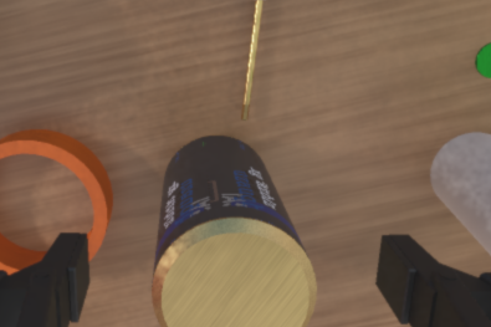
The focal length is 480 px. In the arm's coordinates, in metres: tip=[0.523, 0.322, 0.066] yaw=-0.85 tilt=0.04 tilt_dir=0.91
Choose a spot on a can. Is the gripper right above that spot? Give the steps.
Can: pixel (228, 257)
Where the gripper would land: (228, 233)
Offset right in the picture ≈ 0.000 m
Offset up in the picture ≈ -0.011 m
Picture right, in the arm's axes = (cos(yaw), sin(yaw)) = (cos(-0.85), sin(-0.85)) = (0.660, -0.751)
Picture up, in the arm's axes = (-sin(yaw), cos(yaw)) = (0.751, 0.660)
Move = offset right · picture right + offset up · picture up = 0.000 · (0.660, -0.751) + (-0.011) · (0.751, 0.660) = (-0.008, -0.007) m
New position = tip + move = (0.523, 0.322) + (-0.008, -0.007) = (0.515, 0.315) m
Length of the move = √((-0.008)² + (-0.007)²) = 0.011 m
Lined up (within 0.02 m)? 0.011 < 0.02, so yes
